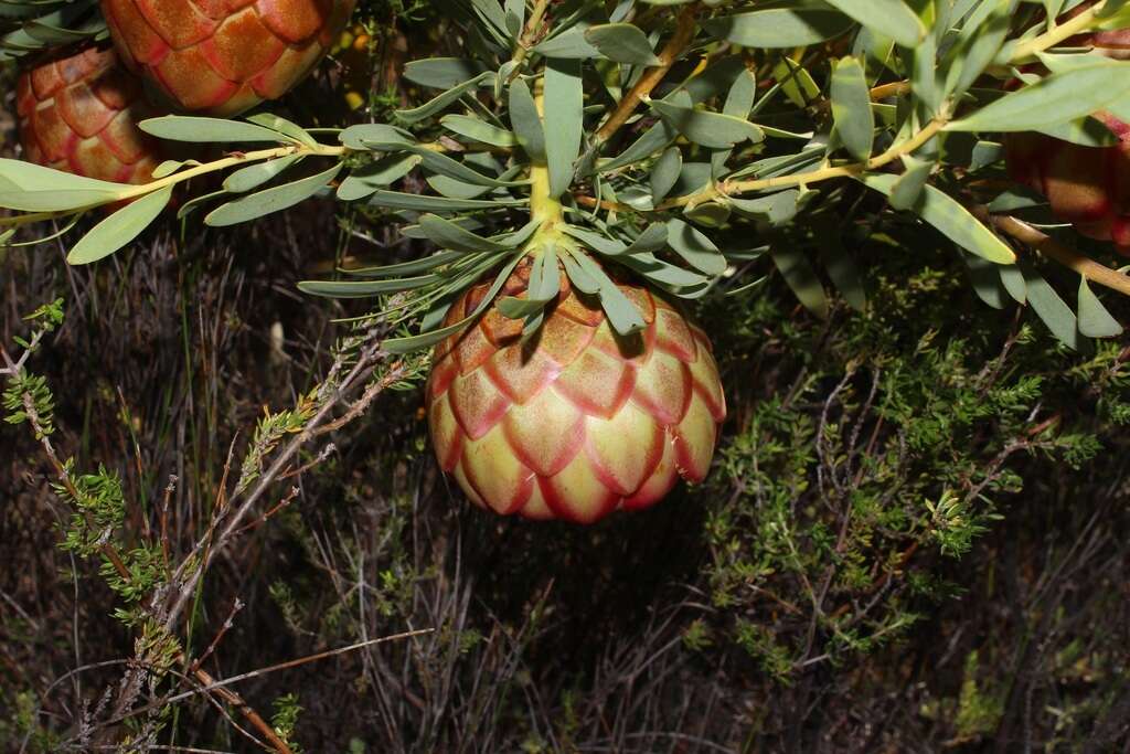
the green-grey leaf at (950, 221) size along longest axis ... 35 millimeters
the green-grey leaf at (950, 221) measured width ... 7 millimeters
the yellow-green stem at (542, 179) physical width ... 4 millimeters
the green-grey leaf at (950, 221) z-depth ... 328 millimeters
